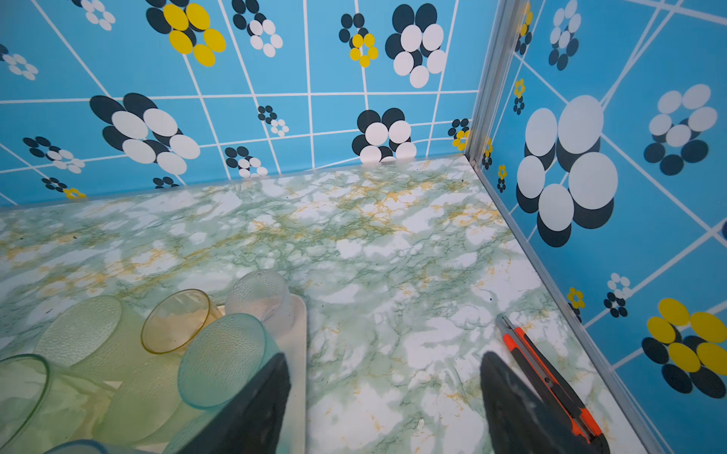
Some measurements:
Query: Report the depth value at the spot at 575,27. In centimeters, please. Return JSON.
Result: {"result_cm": 37.5}
Query: For the spot at 130,240 and the spot at 173,302, which is farther from the camera? Return JSON.
Result: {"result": "spot at 130,240"}
Query: The spot at 412,109 or the spot at 305,263: which one is farther away from the camera? Return JSON.
Result: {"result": "spot at 412,109"}
Query: Give the depth of the spot at 499,168 relative to the camera. In centimeters, please. Return JSON.
Result: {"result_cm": 60.1}
Query: Where along the depth axis is the spot at 432,236, counting from the camera? In centimeters, please. Return JSON.
Result: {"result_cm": 47.9}
